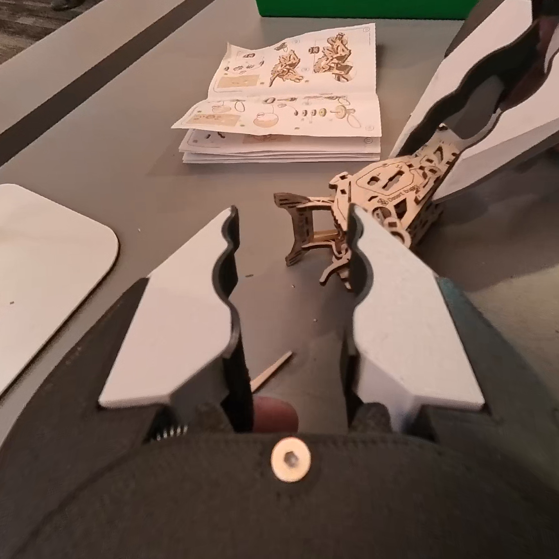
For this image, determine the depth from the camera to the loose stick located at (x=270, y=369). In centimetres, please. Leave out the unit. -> 17.8
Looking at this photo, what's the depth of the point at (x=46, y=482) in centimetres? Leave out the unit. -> 5.6
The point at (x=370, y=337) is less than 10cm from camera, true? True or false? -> true
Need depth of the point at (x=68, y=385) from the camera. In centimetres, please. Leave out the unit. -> 6.9
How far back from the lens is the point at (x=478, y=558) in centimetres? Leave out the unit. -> 4.4
